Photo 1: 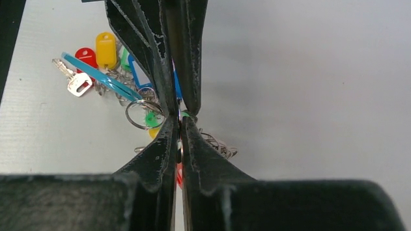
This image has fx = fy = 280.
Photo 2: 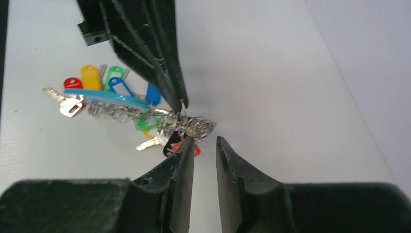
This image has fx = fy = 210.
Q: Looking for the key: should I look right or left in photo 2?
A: left
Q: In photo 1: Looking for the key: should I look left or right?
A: left
